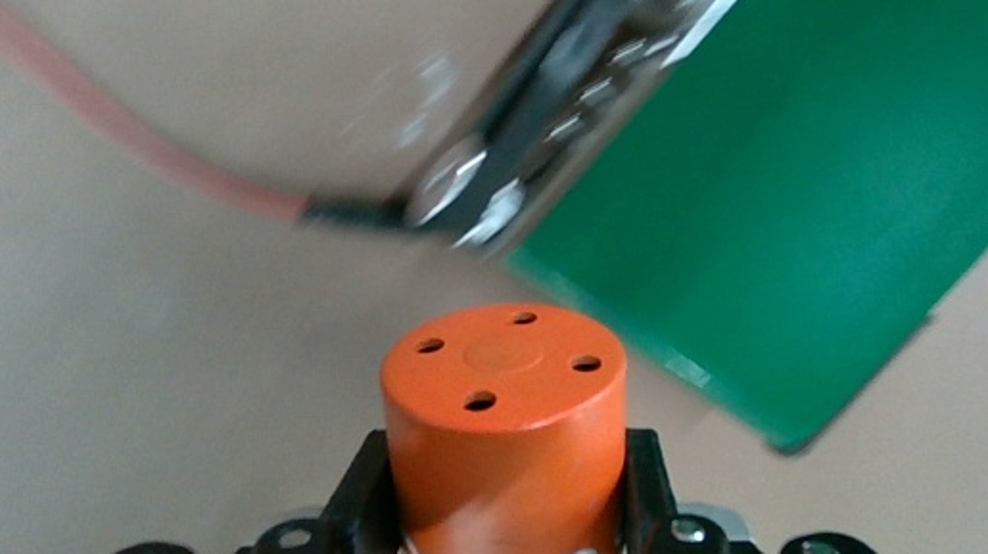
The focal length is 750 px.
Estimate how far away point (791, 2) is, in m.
0.22
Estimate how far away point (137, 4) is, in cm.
23.1
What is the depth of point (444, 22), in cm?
25.9
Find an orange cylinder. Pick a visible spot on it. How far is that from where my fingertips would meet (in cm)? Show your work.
Where the fingertips would meet: pixel (513, 469), depth ≈ 16.4 cm
Orange cylinder: pixel (505, 395), depth ≈ 12.0 cm
Ahead = object depth - fingertip depth = 12.0 - 16.4 = -4.4 cm
Right of the fingertips ≈ 0.1 cm
Down from the fingertips ≈ -2.9 cm
Straight-line distance = sqrt(ahead^2 + right^2 + down^2) = sqrt((-4.4)^2 + 0.1^2 + (-2.9)^2) = 5.3 cm
